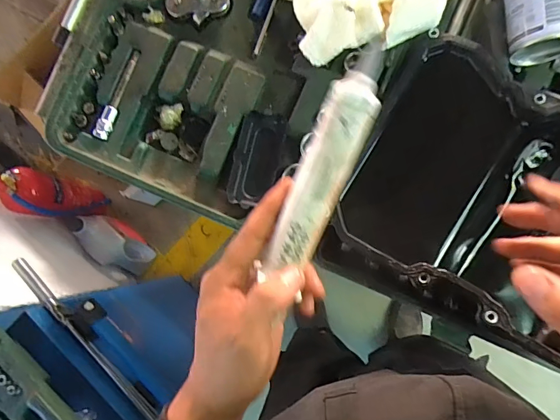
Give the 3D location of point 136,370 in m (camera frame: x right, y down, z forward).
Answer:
(-0.225, 0.252, 0.625)

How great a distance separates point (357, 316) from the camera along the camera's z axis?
1.420m

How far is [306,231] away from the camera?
286 millimetres

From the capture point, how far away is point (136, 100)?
19.64 inches

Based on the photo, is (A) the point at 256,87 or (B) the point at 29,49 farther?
(B) the point at 29,49

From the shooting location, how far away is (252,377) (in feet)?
0.880

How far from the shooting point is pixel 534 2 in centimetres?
44.8

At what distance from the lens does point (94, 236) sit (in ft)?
4.215

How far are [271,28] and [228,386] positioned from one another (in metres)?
0.413

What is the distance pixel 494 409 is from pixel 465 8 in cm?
43.4

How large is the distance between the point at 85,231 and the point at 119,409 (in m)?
0.824

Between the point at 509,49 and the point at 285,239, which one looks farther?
the point at 509,49

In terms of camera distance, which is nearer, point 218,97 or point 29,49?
point 218,97

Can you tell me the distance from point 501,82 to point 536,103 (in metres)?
0.041

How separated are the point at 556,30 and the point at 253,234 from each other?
0.395 meters

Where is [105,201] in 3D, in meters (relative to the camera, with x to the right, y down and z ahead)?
(-0.662, -0.031, 1.531)

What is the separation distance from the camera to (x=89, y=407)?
0.570 metres

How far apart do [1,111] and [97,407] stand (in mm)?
1477

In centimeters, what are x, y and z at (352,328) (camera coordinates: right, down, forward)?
(24.6, 40.8, 142.5)

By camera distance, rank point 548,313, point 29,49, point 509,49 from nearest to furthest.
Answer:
point 548,313, point 509,49, point 29,49

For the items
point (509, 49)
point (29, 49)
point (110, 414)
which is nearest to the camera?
point (509, 49)

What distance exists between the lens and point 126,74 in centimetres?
50.0

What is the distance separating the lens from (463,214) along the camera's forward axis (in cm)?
45.9
